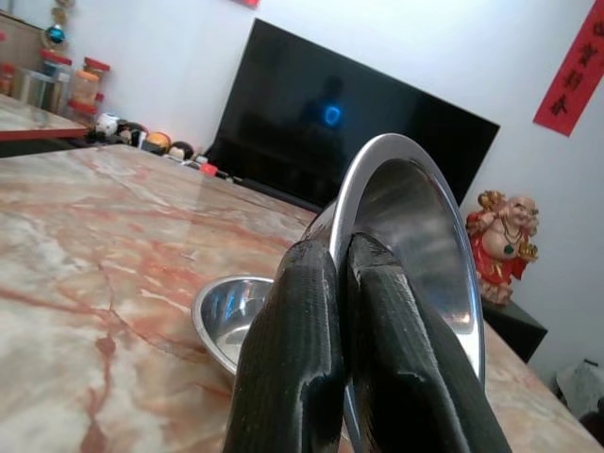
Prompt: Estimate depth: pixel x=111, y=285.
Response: Somewhere near 37.8 cm.

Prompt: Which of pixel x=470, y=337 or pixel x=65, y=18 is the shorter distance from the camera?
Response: Pixel x=470, y=337 is in front.

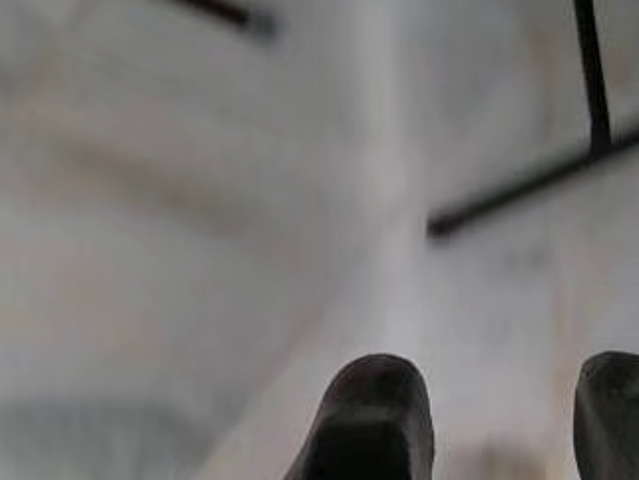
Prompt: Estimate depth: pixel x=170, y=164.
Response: Somewhere near 72.2 cm.

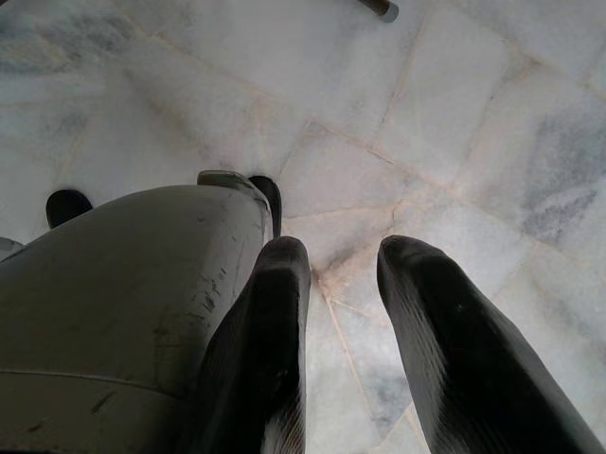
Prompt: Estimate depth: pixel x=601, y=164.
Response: Somewhere near 63.1 cm.

